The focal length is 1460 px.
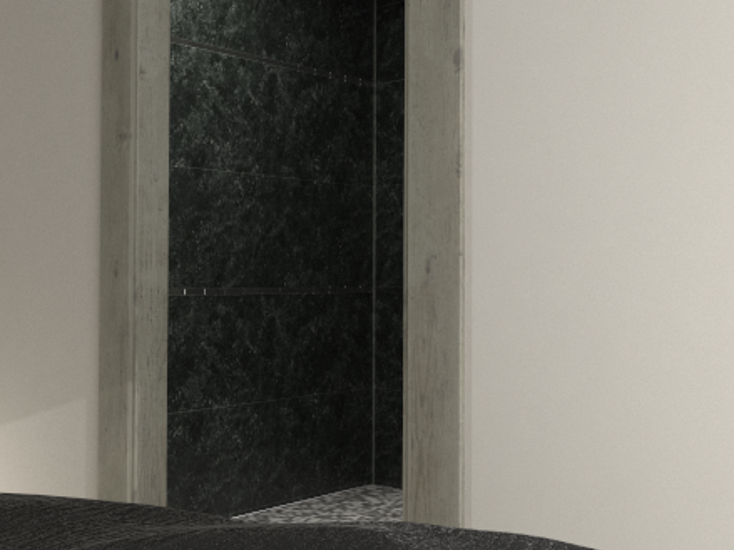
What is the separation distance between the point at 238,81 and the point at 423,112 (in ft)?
10.4

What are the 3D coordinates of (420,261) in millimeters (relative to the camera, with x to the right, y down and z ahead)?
(147, -37, 3952)

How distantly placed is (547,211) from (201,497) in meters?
3.47

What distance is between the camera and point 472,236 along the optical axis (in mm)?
3853

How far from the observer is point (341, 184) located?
25.5ft

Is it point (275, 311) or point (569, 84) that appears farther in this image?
point (275, 311)

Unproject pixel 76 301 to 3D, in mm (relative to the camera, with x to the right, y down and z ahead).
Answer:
(-958, 86, 4950)

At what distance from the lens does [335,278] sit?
771 cm

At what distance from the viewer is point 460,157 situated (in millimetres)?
3862

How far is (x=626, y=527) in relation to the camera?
3.63 metres

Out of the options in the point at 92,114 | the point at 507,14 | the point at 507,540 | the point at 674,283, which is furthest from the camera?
the point at 92,114

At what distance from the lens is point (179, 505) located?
261 inches

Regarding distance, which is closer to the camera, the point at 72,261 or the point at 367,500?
the point at 72,261

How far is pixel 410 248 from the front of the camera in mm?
3974

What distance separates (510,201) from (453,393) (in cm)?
53

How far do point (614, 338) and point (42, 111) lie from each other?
7.72 ft

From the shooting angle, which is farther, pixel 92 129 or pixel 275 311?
pixel 275 311

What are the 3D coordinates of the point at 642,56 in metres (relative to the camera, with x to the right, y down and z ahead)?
(0.69, -0.55, 3.60)

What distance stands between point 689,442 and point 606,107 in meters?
0.86

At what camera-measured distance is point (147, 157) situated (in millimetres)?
4770

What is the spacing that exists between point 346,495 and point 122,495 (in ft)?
9.78

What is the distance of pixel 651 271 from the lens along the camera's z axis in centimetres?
359

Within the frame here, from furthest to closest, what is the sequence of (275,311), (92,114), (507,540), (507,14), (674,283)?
(275,311), (92,114), (507,14), (674,283), (507,540)
